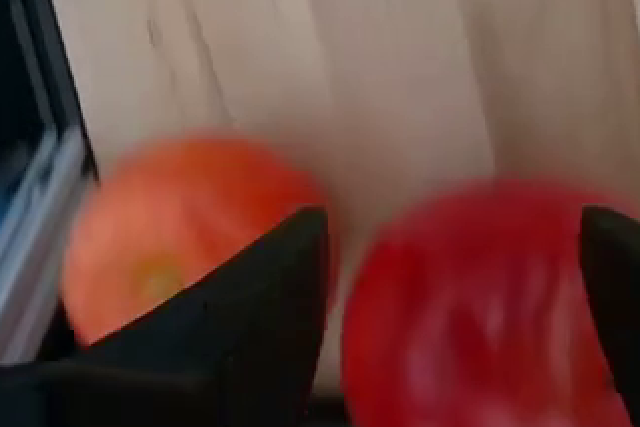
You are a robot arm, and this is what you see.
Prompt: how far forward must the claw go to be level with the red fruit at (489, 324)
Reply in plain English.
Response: The forward distance from the fingertips along the approach axis to the red fruit at (489, 324) is 0.3 in.

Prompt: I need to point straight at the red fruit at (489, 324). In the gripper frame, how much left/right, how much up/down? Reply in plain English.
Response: To line the gripper up with the red fruit at (489, 324) in its own frame, it should move 0.2 in right and 1.0 in down.

